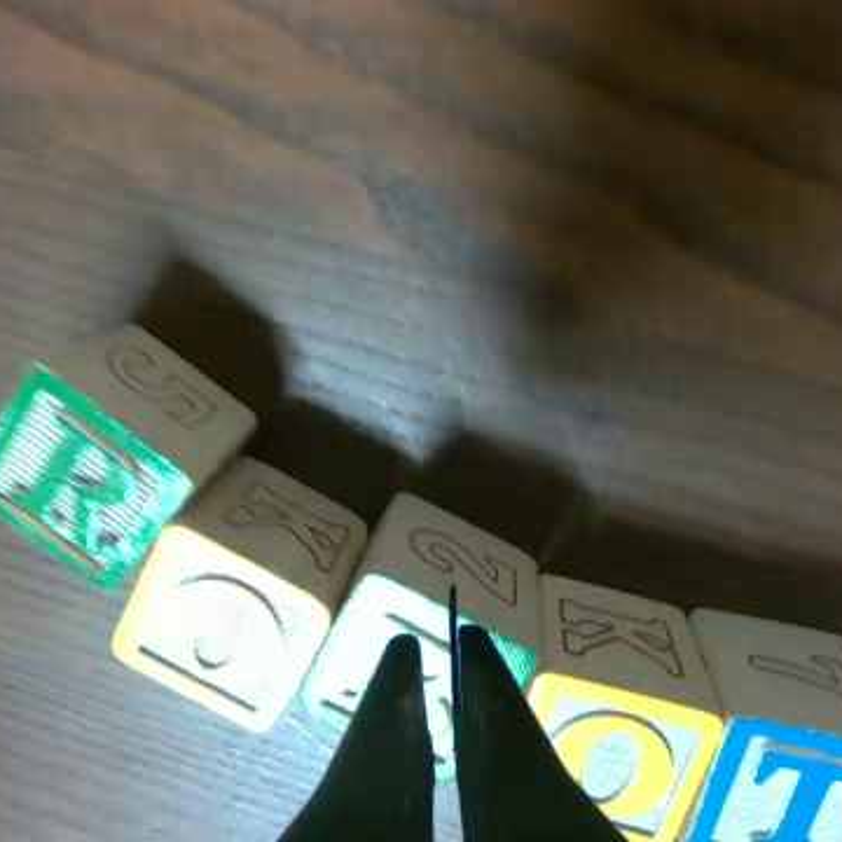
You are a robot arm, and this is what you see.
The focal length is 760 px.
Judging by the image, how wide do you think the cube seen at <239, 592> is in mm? 30 millimeters
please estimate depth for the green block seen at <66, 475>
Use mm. 115 millimeters
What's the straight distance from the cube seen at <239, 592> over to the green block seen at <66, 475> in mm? 32 millimeters
